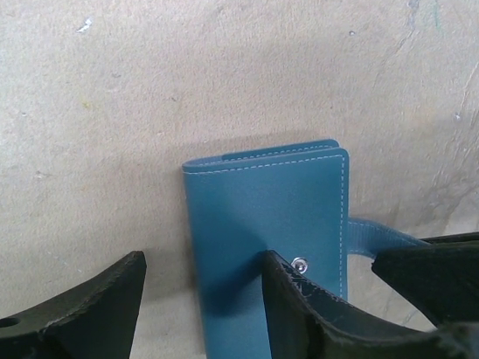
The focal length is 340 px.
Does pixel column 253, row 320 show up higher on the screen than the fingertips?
no

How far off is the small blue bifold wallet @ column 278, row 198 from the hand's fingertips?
0.042m

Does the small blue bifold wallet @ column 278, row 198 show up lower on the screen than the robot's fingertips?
no

